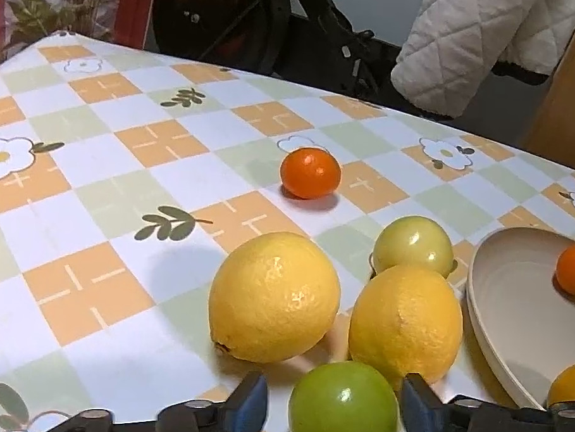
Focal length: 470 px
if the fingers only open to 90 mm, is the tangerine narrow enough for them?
Yes.
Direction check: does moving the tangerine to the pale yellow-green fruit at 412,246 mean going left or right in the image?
Right.
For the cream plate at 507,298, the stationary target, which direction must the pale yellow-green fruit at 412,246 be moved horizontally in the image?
Right.
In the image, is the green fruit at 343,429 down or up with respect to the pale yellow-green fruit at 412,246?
Down.
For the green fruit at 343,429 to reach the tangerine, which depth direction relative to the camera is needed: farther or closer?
Farther.
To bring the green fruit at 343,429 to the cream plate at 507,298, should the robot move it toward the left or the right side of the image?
Right.
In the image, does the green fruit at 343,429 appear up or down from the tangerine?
Down.
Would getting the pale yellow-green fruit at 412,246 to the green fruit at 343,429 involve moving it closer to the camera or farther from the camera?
Closer.
